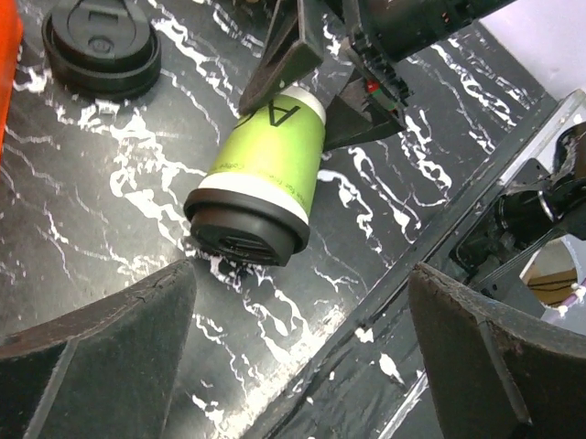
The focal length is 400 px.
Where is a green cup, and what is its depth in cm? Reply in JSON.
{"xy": [247, 206], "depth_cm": 22.6}
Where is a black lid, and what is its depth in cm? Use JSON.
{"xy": [102, 46], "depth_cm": 30.8}
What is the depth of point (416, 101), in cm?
46.1
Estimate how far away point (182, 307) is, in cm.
13.1
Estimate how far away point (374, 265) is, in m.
0.366
